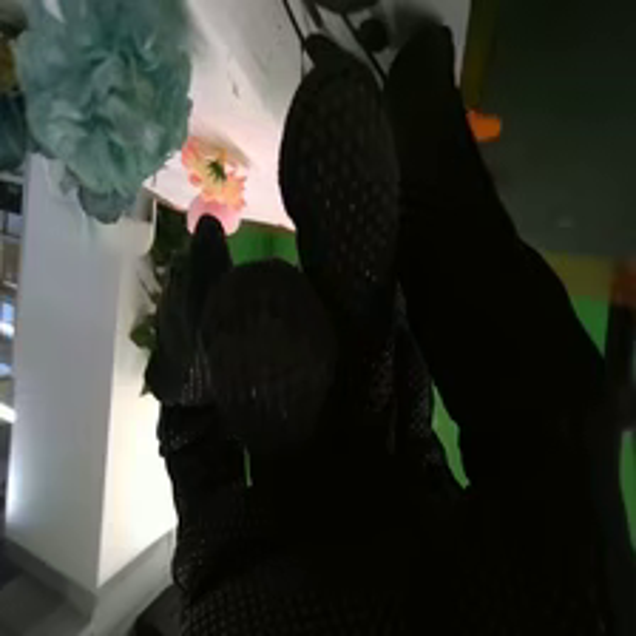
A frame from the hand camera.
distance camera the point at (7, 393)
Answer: 3.405 m
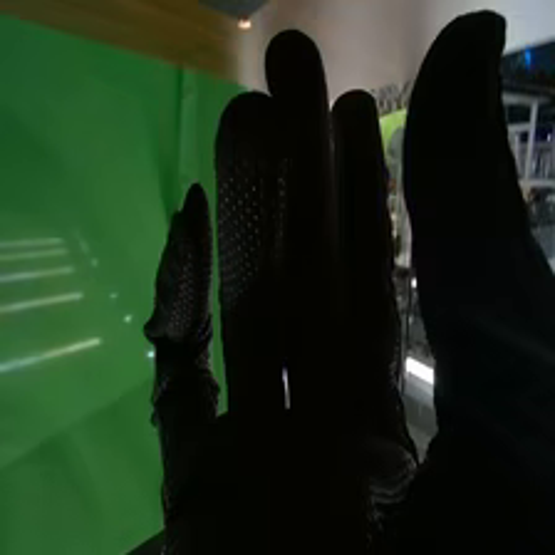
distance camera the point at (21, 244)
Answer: 0.902 m
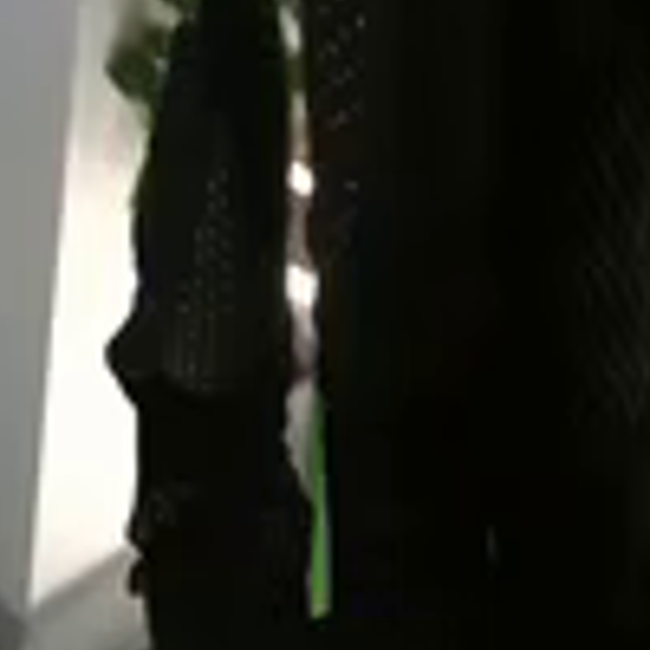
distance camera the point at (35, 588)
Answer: 3.058 m
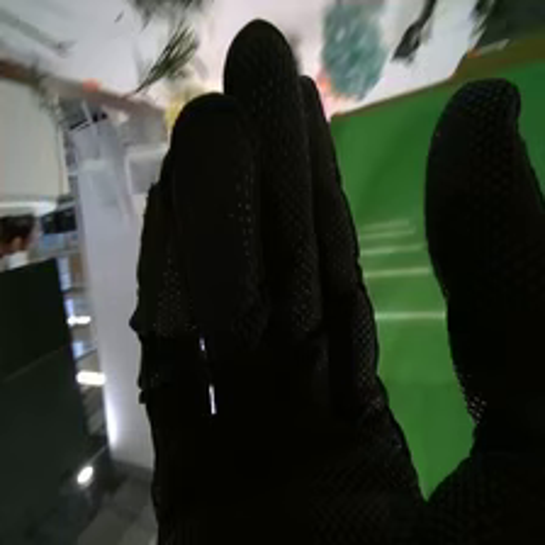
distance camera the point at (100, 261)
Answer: 3.029 m
